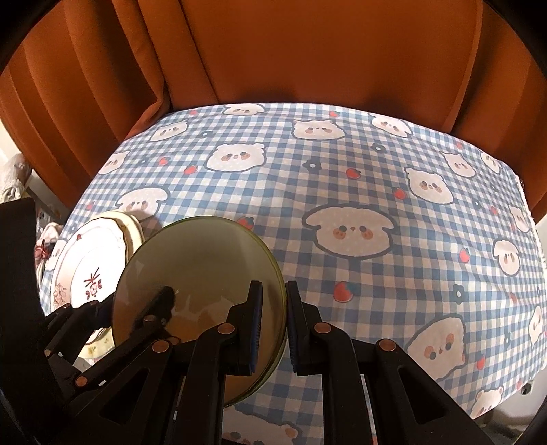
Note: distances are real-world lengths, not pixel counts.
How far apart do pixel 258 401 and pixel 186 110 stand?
1.967ft

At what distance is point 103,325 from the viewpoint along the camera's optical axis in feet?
0.333

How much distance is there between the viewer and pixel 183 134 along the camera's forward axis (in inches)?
15.32

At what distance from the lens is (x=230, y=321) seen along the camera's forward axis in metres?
0.083

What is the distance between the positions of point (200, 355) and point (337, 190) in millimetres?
267

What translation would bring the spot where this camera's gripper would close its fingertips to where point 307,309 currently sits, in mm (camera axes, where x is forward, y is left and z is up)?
(-40, -15, 3)

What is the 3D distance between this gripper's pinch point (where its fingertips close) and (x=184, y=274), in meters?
0.066

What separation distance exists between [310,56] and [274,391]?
534mm

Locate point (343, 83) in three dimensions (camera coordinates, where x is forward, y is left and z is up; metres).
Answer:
(0.350, -0.154, 0.326)

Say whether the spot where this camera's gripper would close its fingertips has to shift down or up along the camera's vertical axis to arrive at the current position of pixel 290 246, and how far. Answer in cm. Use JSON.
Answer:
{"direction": "up", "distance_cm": 2.3}

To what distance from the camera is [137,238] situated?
209 mm

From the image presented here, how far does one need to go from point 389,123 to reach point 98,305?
55.0 centimetres

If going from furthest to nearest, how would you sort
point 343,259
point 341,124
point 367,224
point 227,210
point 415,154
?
point 341,124
point 415,154
point 227,210
point 367,224
point 343,259

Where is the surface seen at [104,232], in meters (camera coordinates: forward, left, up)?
(0.217, 0.225, 0.003)

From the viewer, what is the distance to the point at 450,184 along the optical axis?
0.277m

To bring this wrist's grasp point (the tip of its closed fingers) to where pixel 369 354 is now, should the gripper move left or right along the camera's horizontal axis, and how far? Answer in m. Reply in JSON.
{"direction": "right", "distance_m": 0.036}

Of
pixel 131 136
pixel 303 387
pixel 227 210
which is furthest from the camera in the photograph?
pixel 131 136

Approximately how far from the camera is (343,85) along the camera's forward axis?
35.3 cm

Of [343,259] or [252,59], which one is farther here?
[252,59]

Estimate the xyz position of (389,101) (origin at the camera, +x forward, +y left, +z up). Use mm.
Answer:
(352, -265, 302)

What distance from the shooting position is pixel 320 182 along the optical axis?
0.287 meters

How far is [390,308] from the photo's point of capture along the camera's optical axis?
0.633 feet

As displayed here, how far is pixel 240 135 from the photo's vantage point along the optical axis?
1.190 feet

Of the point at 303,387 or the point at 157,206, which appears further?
the point at 157,206

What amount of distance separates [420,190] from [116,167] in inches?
23.92

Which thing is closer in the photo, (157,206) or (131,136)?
(157,206)

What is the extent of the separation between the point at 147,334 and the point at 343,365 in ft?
0.311
